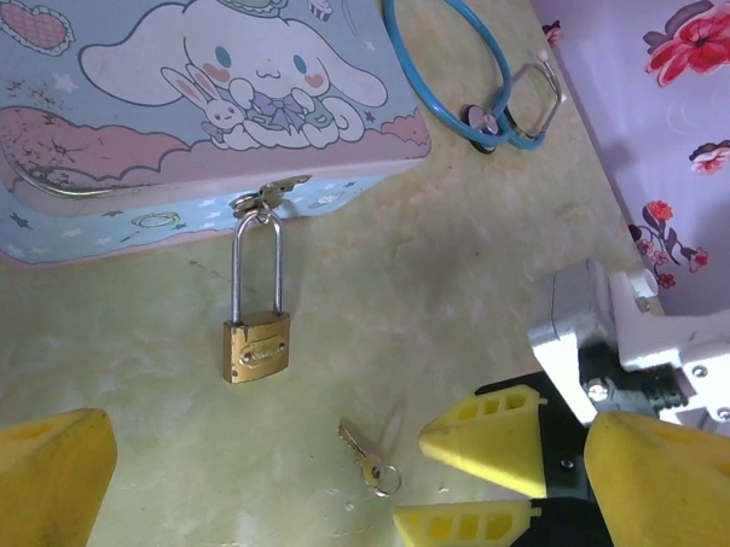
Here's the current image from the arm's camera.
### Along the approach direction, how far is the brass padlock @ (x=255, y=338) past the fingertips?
The brass padlock @ (x=255, y=338) is 3 inches ahead.

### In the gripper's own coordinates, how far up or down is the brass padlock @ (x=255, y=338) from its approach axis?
The gripper should go 2 inches down.

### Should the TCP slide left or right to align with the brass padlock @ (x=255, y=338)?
I'd say left.

